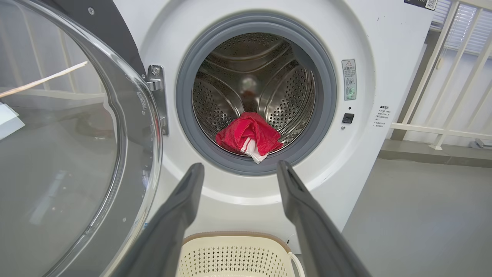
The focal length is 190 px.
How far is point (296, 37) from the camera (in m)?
0.32
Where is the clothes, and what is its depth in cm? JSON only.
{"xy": [247, 134], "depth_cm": 48.5}
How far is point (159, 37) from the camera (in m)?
0.31
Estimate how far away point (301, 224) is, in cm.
6.9
